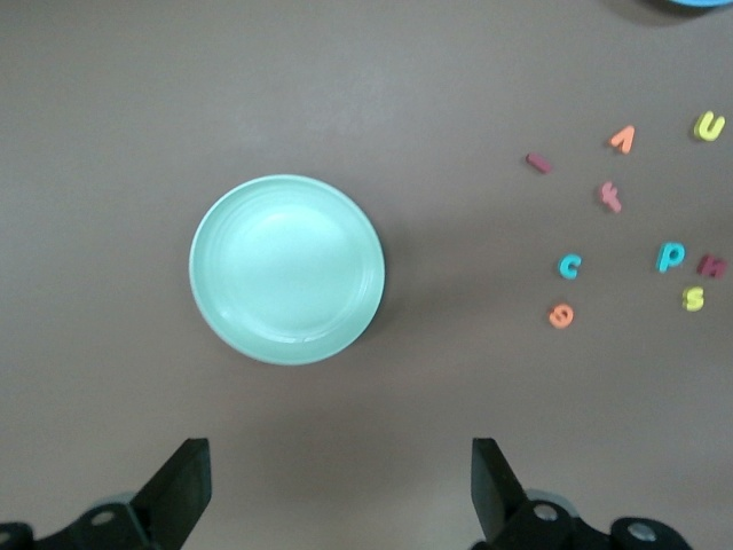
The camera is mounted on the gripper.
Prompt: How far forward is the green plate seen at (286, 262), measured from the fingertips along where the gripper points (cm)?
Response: about 30.7 centimeters

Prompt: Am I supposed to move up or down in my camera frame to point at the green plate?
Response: up

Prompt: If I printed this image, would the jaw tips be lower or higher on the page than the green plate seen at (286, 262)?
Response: lower

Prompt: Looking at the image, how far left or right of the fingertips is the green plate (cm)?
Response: 7.7 centimeters left

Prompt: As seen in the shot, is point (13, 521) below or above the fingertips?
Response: below

